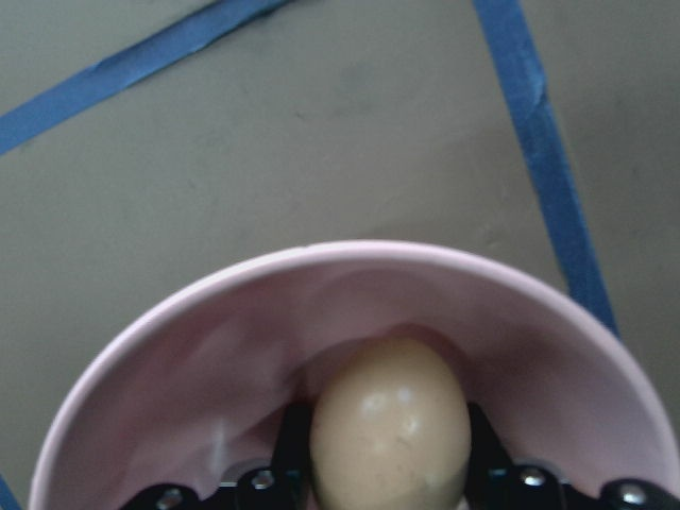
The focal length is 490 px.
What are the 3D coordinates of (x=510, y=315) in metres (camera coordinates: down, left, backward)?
(0.018, -0.048, -0.141)

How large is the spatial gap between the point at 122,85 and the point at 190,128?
0.080 feet

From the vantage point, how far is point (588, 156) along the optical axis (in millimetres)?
128

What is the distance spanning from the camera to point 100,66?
0.15 m

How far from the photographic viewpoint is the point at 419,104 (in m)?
0.13

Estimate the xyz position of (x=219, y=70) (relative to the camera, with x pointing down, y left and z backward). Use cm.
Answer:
(-5.2, 3.6, -14.0)

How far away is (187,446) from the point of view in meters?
0.17

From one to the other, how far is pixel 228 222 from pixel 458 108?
0.07 m

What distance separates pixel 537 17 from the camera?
12.2cm

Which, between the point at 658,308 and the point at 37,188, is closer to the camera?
the point at 658,308

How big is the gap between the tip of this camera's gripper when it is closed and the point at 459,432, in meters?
0.04

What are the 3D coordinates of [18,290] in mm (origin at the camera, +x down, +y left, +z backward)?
(13, 116, -175)

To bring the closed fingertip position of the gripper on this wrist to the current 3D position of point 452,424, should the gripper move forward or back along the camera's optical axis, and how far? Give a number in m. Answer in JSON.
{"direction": "back", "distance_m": 0.035}

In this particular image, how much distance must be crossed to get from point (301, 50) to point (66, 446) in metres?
0.14

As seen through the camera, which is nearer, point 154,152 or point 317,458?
point 317,458

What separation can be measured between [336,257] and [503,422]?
74 millimetres

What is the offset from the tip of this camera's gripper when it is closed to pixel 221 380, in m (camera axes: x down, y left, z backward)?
(-0.017, 0.052, -0.001)

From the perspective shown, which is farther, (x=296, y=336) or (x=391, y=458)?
(x=296, y=336)

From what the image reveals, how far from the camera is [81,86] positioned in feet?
0.49

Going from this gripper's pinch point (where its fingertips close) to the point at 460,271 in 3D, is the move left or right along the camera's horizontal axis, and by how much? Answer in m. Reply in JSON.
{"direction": "right", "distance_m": 0.021}

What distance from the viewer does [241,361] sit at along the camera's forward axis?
0.16 meters

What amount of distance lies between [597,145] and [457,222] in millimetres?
41

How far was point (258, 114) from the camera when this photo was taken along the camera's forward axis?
141mm

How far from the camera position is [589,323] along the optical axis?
13.9cm

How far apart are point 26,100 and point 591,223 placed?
173 mm
